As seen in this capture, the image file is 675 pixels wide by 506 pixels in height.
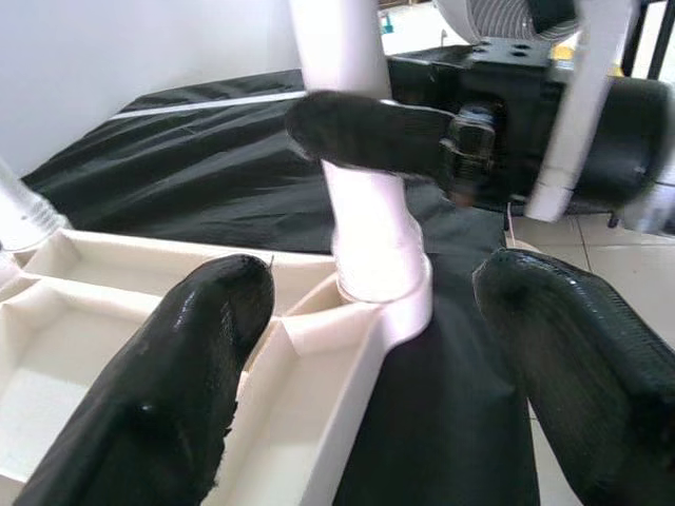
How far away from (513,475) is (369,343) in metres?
0.09

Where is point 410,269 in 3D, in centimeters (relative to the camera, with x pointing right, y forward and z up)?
(3.6, 24.1, -1.1)

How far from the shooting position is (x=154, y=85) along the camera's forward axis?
85.4 cm

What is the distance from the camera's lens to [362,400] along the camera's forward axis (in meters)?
0.22

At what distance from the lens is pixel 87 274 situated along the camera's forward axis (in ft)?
1.17

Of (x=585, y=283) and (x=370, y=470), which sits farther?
(x=370, y=470)

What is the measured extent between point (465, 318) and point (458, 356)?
0.092 feet

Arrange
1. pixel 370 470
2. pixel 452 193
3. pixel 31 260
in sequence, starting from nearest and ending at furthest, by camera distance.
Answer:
pixel 452 193, pixel 370 470, pixel 31 260

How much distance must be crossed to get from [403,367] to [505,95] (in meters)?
0.16

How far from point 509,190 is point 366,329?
11.8 centimetres

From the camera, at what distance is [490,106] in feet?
0.47

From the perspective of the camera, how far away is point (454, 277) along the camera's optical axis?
292 mm

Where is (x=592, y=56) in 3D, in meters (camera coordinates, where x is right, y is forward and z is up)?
(0.071, 0.126, 0.056)

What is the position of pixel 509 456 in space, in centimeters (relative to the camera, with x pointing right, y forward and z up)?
(7.6, 20.1, -9.7)

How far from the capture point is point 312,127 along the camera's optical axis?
0.502 feet

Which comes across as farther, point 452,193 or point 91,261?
point 91,261

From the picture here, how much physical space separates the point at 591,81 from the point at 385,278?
0.14m

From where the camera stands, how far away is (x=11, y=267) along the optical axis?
1.165 ft

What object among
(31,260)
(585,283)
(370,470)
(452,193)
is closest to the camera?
(585,283)

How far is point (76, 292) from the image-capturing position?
32.2 cm

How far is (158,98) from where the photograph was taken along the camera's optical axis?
776 millimetres

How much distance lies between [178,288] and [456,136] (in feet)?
0.31
